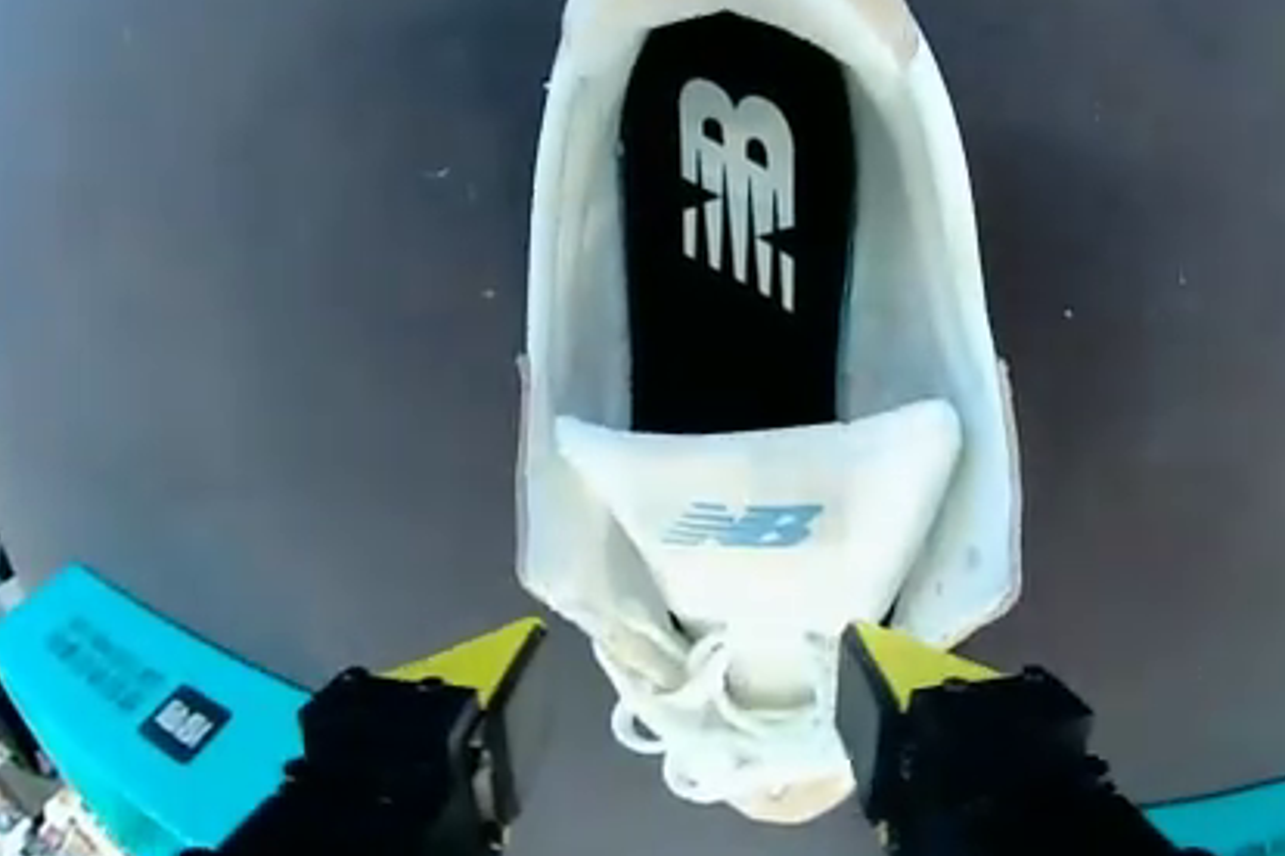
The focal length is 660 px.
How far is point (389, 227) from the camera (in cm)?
22.1
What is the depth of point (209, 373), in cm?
26.2
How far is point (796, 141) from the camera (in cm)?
15.2
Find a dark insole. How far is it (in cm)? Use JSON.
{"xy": [734, 122], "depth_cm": 15.3}
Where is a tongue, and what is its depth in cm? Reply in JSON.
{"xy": [786, 541], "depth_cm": 12.1}
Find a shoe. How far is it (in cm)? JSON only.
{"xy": [786, 231], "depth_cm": 16.0}
